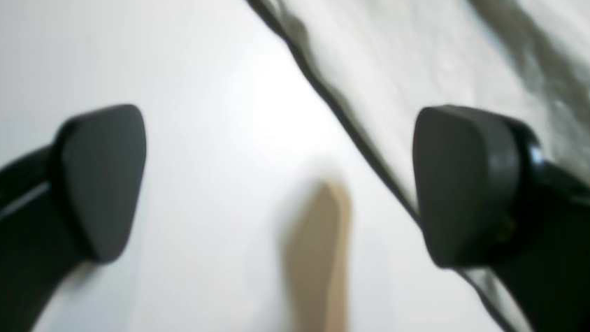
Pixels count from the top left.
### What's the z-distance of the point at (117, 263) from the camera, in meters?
I'd say 0.131m.

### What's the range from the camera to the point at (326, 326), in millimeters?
It's 148mm away.

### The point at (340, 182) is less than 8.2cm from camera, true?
no

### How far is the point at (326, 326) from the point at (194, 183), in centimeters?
Estimated: 7.4cm.

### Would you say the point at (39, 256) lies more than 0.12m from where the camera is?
no

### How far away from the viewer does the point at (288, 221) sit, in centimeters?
It's 14.9cm away.

